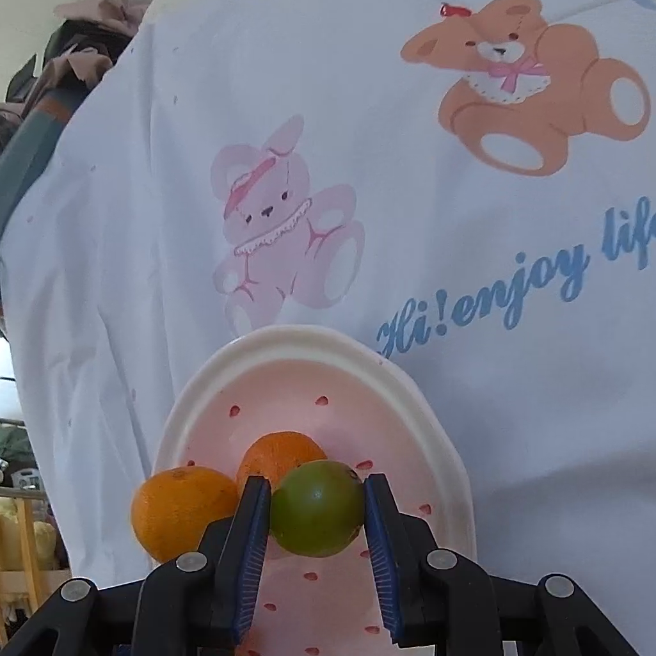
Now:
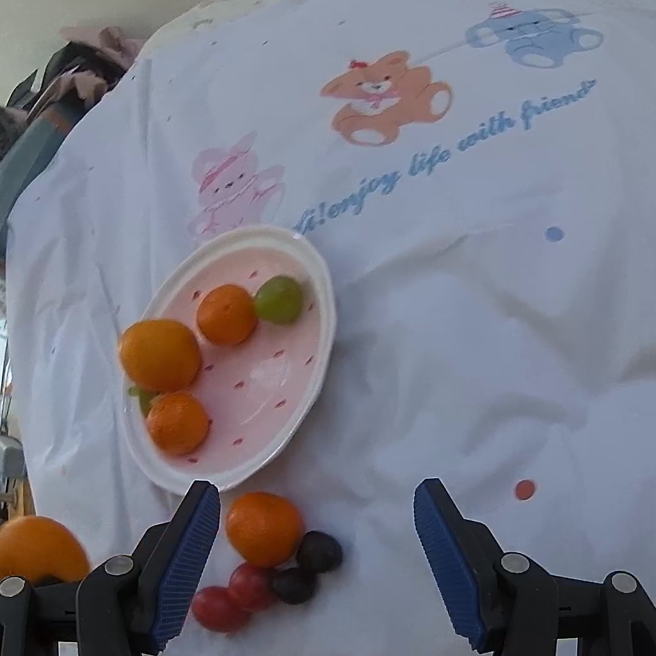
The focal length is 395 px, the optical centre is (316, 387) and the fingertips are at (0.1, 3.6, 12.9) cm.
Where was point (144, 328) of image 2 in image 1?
[159, 486]
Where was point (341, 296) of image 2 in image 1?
[480, 505]
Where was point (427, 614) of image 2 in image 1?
out of view
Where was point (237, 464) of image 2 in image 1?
out of view
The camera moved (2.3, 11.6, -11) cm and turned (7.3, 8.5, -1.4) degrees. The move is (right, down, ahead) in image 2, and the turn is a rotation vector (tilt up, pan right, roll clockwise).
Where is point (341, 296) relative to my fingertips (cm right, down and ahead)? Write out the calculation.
Same point in image 1: (480, 505)
Lens distortion: significant, but it mostly cancels in the depth
With the camera's turn undone = (480, 505) rotated by (-7.3, -8.5, 1.4) degrees = (417, 558)
Shift in y = 558 - 296 = 262 px
Pixels from centre = 558 - 387 = 171 px
Depth = (focal length * move down - pixels from centre * move ahead) / shift = (395 * 11.6 - 171 * (-11)) / 262 = (4582 - (-1881)) / 262 = 6463 / 262 = 24.7 cm
Right of the camera = (x - centre x) * depth / focal length = (341 - 316) * 24.7 / 395 = 1.6 cm
Down from the camera = (y - centre y) * depth / focal length = (296 - 387) * 24.7 / 395 = -5.7 cm
From the fingertips = (right, down, depth) - fingertips = (1.6, -5.7, 24.7) - (0.1, 3.6, 12.9) = (1.5, -9.3, 11.8) cm
Would closing now pinch that exact spot? no
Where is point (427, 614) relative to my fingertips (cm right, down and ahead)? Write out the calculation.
Same point in image 1: out of view, so can't triangulate
Depth by eye: about 15.7 cm
Right of the camera: about 5.1 cm
Down from the camera: about 10.6 cm
From the fingertips = (right, down, depth) - fingertips = (5.1, 10.6, 15.7) - (0.1, 3.6, 12.9) = (5.0, 7.0, 2.8) cm
Would closing now pinch that exact spot? no
